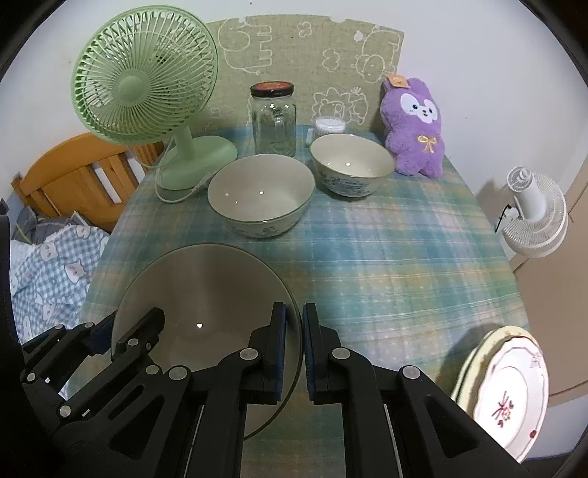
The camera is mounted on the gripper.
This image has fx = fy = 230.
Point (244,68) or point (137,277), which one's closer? Point (137,277)
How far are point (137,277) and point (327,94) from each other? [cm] 48.1 cm
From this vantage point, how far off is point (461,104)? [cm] 35.5 cm
